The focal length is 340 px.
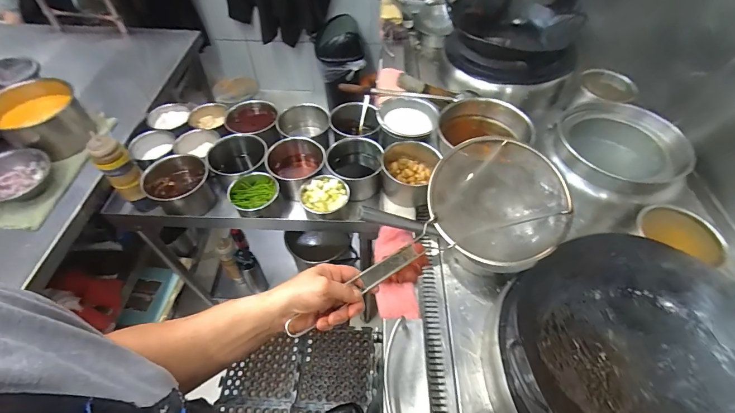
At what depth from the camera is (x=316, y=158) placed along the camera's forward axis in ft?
3.173

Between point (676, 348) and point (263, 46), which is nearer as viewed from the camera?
point (676, 348)

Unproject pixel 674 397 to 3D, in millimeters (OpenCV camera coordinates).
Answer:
(536, 333, 592)

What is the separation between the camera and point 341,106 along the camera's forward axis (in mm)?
1057

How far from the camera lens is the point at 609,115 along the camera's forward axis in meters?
1.011

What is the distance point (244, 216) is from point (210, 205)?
17.0 cm

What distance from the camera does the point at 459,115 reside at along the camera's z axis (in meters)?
0.957

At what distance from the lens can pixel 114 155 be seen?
75.1cm

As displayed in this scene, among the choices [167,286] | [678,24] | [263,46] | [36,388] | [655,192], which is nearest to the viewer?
[36,388]

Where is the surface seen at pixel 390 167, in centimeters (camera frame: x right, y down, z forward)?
(6.2, -10.6, 93.0)

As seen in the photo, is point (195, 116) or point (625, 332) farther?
point (195, 116)

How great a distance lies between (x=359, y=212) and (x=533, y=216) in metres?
0.345

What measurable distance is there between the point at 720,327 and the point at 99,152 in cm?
126.5

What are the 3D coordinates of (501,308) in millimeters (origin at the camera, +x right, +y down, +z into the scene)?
(292, 221, 737)

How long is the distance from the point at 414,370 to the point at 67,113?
39.98 inches

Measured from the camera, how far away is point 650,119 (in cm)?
94.6

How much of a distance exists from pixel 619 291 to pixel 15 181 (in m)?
1.340

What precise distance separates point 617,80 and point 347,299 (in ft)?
4.362

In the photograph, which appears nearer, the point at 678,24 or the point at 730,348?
the point at 730,348

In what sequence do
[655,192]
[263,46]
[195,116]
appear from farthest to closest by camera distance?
1. [263,46]
2. [195,116]
3. [655,192]

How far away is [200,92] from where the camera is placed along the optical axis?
198.4 cm

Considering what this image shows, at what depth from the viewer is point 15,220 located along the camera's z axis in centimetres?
74.7

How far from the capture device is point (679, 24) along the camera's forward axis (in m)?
1.283
